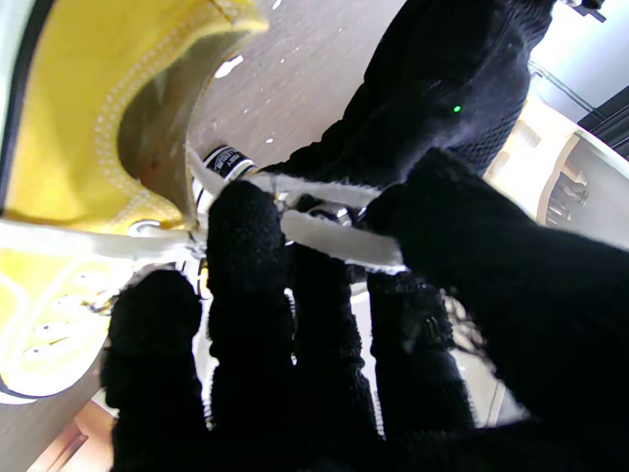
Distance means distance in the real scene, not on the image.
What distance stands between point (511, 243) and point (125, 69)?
0.357 feet

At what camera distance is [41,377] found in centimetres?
19.1

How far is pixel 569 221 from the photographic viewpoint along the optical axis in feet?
2.647

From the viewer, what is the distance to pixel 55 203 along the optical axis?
11.8cm

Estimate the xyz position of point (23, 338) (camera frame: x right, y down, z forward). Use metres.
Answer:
(-0.135, 0.048, 0.160)

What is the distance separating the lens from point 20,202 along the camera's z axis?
113mm

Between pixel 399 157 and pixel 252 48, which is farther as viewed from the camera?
pixel 252 48

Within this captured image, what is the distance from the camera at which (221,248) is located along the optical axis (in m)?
0.092

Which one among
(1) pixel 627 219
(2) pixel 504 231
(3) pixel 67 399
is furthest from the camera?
(1) pixel 627 219

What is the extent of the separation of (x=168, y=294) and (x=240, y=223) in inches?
1.05

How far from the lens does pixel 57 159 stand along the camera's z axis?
0.359 feet

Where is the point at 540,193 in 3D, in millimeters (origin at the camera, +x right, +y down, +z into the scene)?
(503, -94, 814)

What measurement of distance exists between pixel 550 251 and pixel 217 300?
0.239 feet

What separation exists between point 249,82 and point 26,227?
22.5 cm

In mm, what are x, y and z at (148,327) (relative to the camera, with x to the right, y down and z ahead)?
(-43, 24, 90)

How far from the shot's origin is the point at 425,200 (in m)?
0.074

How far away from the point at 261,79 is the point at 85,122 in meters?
0.238

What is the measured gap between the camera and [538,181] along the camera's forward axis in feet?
2.687

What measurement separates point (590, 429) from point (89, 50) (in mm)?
135

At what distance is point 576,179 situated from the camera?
83.1 centimetres

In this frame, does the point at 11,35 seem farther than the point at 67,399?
No

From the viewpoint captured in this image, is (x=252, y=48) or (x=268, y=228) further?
(x=252, y=48)

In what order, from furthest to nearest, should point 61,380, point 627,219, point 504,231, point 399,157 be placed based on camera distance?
1. point 627,219
2. point 61,380
3. point 399,157
4. point 504,231
